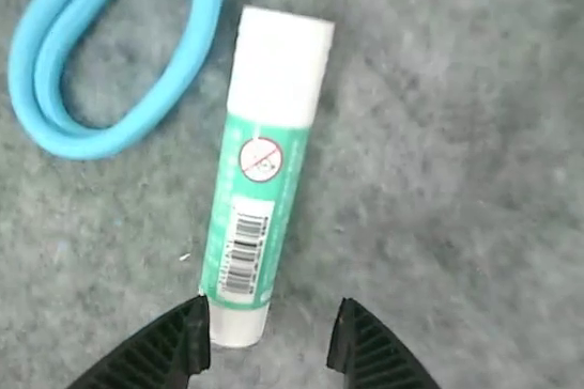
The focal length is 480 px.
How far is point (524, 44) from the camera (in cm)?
11.7
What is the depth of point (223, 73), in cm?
12.0
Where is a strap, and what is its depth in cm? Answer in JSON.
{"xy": [103, 143], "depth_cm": 12.1}
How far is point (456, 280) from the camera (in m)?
0.141
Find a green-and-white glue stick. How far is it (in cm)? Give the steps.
Pixel: (263, 162)
Edge pixels: (225, 345), (289, 13)
Size in the image = sqrt((289 - 225)^2 + (345 - 13)^2) = 338 px
Actual size ≈ 8.4 cm
Distance = focal length * actual size / size in the image = 480 * 8.4 / 338 = 11.9 cm
